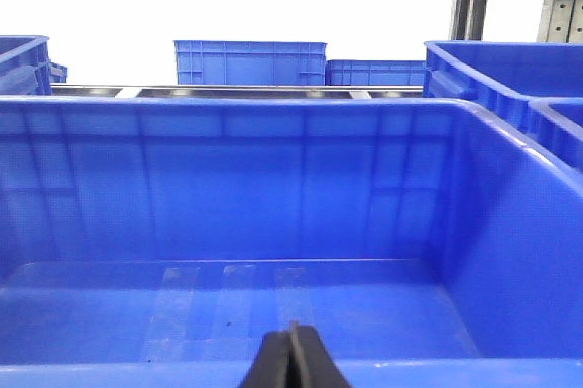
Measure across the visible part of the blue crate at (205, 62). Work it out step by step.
Actual size: about 32.2 cm
Edge pixels: (176, 62), (324, 63)
Size in the image = sqrt((324 - 176)^2 + (63 - 62)^2) = 148 px
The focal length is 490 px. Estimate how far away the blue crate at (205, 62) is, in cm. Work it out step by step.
Depth = focal length * actual size / size in the image = 490 * 32.2 / 148 = 106.6 cm
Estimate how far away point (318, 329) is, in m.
0.391
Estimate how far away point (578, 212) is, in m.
0.262
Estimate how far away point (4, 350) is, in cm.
36.6
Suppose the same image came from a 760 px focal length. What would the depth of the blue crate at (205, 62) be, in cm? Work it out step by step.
Depth = focal length * actual size / size in the image = 760 * 32.2 / 148 = 165.4 cm
